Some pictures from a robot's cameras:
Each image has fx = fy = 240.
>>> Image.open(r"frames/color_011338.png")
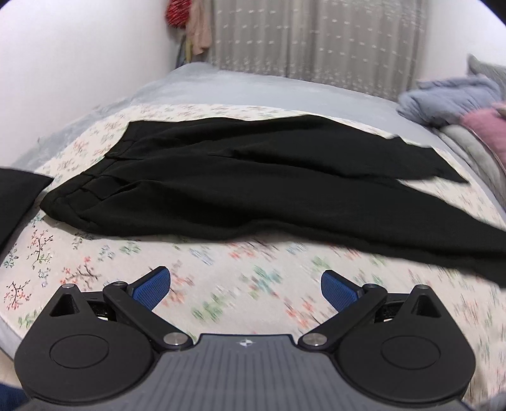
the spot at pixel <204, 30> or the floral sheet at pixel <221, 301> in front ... the floral sheet at pixel <221, 301>
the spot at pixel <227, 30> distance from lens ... 174.3 cm
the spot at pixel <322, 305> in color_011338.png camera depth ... 23.0 cm
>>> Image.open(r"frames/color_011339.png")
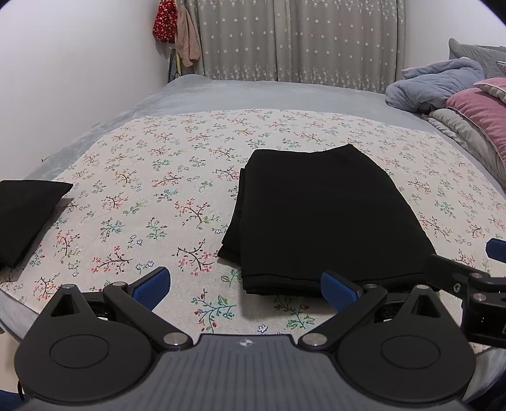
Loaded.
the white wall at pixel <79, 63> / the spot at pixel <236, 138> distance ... 142.9 cm
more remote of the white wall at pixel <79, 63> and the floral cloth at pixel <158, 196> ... the white wall
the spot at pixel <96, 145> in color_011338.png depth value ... 51.5 cm
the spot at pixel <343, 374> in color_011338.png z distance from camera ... 4.6 cm
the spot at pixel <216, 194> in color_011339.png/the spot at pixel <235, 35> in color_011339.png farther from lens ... the spot at pixel <235, 35> in color_011339.png
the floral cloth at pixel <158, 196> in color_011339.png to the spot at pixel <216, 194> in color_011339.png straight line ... 9.5 cm
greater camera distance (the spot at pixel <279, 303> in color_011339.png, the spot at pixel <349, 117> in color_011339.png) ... the spot at pixel <349, 117> in color_011339.png
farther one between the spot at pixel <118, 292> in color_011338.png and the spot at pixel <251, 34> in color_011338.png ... the spot at pixel <251, 34> in color_011338.png
